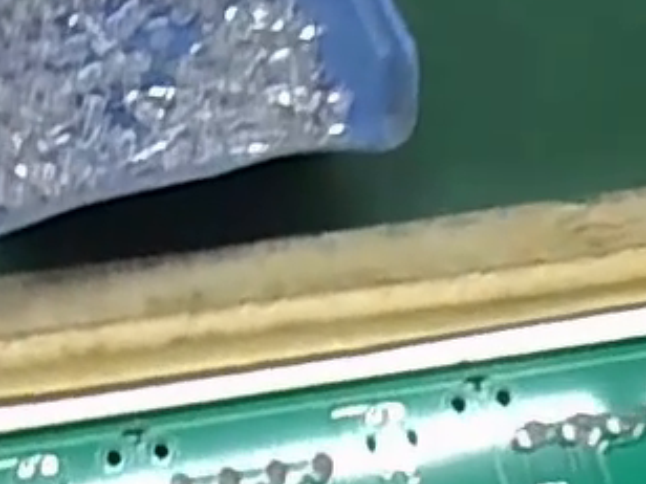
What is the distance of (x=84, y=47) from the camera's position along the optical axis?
0.915ft

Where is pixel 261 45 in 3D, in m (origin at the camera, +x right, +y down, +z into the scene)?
(-0.015, -0.047, 0.281)

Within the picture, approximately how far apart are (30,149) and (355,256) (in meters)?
0.076

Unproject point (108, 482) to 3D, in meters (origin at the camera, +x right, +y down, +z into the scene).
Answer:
(-0.047, 0.051, 0.259)

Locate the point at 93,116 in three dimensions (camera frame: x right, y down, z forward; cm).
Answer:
(-5.3, -2.9, 27.2)

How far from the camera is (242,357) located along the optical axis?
10.43 inches

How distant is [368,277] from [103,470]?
7.1cm

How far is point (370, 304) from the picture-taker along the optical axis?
27.0 cm

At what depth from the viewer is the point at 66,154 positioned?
0.865ft

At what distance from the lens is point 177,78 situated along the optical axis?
0.916ft

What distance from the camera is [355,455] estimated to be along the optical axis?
0.882ft

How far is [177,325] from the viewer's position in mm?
261

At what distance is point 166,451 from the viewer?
263 mm

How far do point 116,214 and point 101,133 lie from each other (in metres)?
0.026

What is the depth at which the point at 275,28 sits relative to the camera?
0.927 ft

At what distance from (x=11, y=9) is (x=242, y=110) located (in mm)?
62
